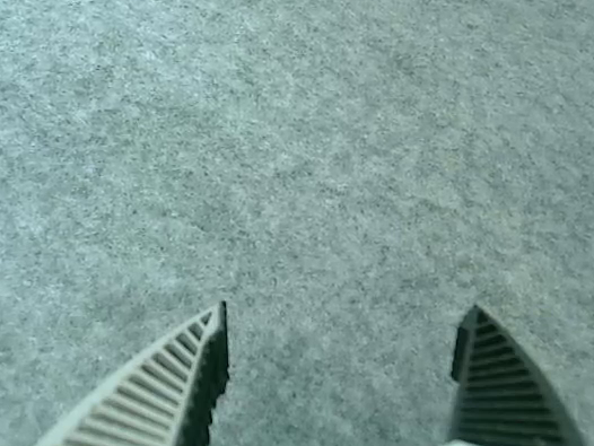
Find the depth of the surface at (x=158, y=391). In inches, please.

3.6 inches

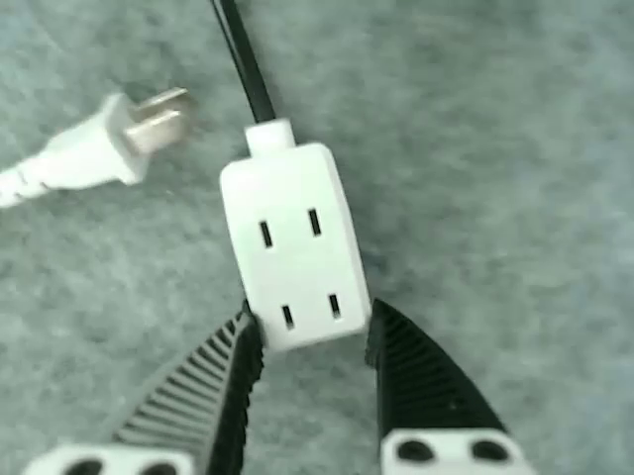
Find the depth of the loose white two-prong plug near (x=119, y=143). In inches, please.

3.7 inches

